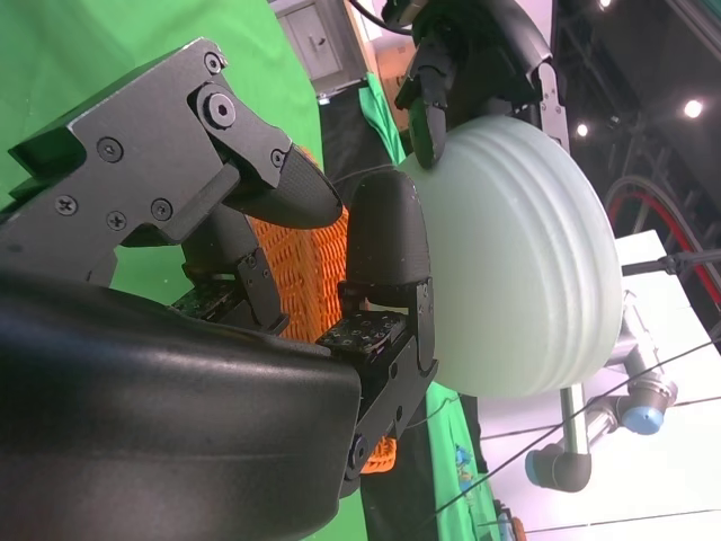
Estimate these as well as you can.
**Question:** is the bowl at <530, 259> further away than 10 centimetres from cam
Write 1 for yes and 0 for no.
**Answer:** 1

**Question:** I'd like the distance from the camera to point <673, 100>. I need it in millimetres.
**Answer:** roughly 4087 millimetres

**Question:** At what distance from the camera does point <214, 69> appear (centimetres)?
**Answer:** roughly 10.4 centimetres

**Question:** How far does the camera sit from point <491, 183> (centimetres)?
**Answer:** roughly 23.5 centimetres

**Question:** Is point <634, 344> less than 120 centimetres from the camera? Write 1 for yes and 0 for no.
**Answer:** 0

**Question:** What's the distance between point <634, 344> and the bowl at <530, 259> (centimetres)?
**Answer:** roughly 174.1 centimetres

